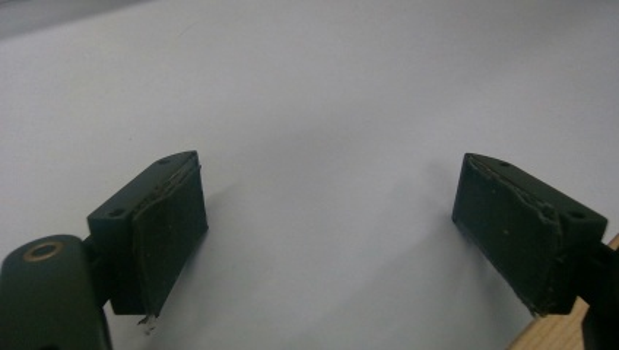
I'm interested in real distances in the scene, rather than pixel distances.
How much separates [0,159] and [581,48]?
10.30 inches

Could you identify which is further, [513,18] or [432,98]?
[513,18]

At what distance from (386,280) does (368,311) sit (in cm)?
1.0

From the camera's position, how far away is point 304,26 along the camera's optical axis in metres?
0.165

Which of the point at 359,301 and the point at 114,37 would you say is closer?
the point at 359,301

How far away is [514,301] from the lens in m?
0.090

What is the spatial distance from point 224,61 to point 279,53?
2.6 cm

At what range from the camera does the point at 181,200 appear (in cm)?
7.7

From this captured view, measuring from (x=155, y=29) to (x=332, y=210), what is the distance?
13.3 cm

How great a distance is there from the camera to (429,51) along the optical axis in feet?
0.510

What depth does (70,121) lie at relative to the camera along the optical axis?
0.124 m

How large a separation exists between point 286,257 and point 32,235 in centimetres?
7.9

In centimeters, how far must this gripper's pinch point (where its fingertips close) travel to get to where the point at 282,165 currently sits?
2.1

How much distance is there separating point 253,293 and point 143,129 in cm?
7.8

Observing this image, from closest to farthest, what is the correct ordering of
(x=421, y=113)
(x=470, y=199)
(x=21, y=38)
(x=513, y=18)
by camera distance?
(x=470, y=199)
(x=421, y=113)
(x=21, y=38)
(x=513, y=18)

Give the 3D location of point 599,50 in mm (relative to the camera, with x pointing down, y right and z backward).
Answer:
(-64, 148, -161)

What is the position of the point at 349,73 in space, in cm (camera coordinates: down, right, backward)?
(-4.6, 1.8, -14.4)

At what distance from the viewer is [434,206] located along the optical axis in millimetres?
107

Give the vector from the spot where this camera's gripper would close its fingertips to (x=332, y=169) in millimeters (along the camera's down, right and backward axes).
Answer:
(-4, -2, -2)

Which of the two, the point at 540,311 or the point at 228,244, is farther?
the point at 228,244

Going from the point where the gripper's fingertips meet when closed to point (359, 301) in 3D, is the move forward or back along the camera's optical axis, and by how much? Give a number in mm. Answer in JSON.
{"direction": "back", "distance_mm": 22}

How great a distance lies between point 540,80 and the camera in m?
0.146

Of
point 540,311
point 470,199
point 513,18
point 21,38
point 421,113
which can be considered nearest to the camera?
point 540,311

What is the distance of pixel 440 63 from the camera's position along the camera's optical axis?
5.94 inches

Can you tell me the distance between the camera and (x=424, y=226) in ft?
0.336

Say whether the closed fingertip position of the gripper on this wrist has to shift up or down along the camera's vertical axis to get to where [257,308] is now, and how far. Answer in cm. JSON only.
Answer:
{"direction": "down", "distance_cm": 3.5}

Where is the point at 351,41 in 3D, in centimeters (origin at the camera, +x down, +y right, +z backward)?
(-6.7, 2.1, -15.8)
